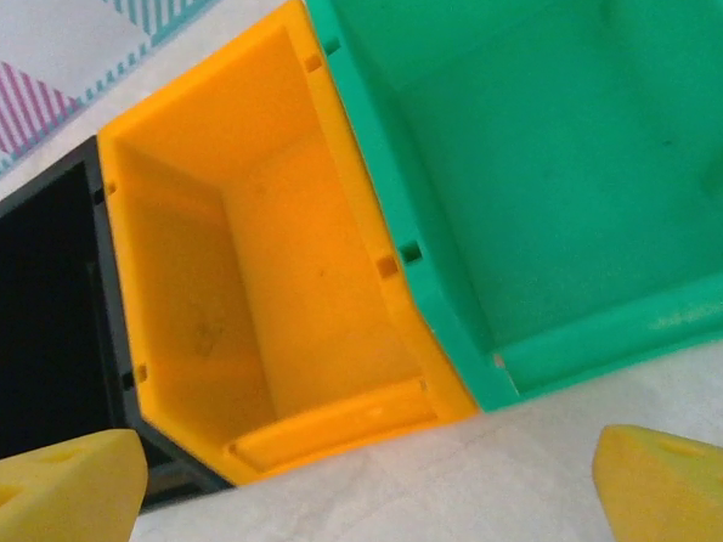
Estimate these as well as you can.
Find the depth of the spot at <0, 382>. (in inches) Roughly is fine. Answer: 10 in
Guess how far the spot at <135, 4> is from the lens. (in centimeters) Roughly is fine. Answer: 34 cm
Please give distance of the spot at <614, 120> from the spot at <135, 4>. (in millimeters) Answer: 325 mm
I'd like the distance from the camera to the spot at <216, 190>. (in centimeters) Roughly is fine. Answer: 28 cm
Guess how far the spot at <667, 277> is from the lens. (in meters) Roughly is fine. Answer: 0.19 m
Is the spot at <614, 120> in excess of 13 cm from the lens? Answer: yep
